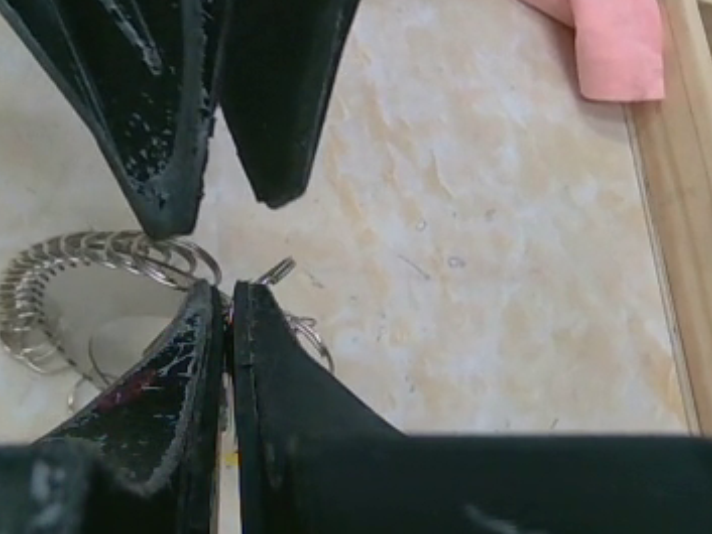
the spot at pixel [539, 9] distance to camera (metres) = 0.472
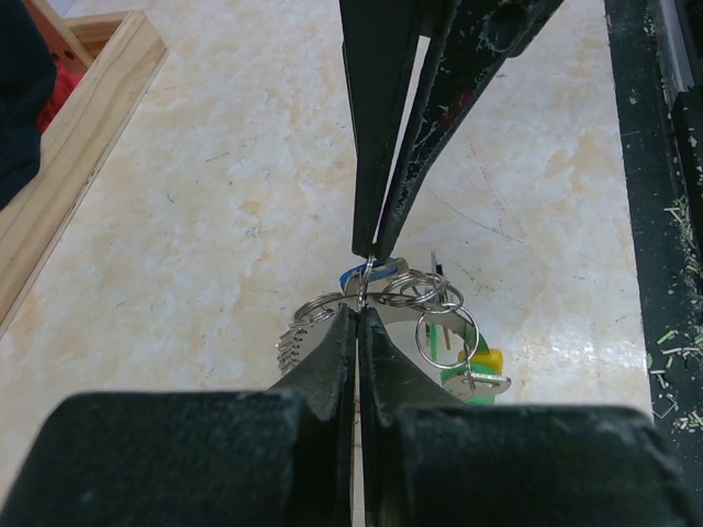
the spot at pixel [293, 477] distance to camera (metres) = 0.036
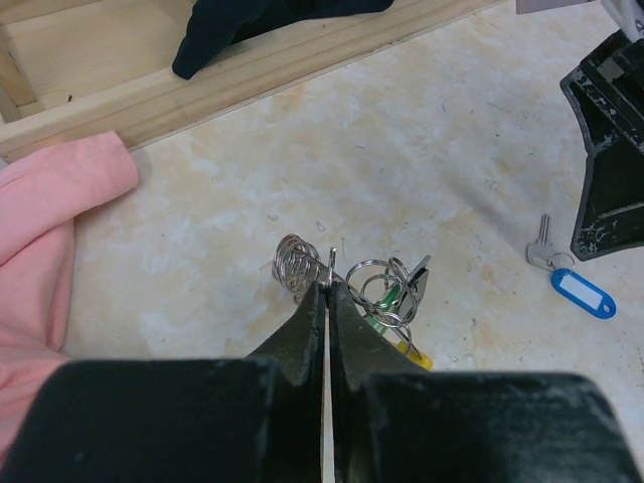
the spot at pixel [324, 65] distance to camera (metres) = 0.388
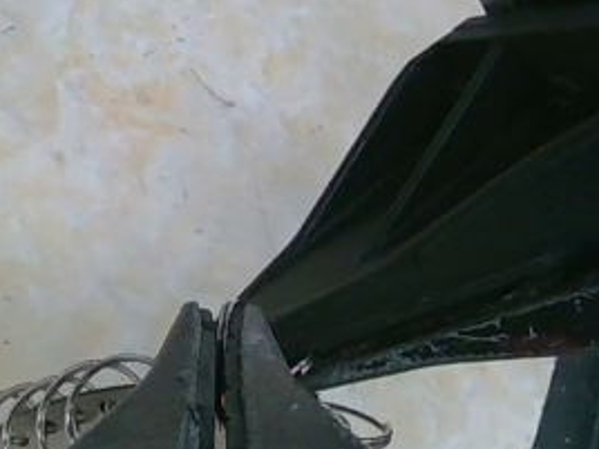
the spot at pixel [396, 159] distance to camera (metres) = 0.181
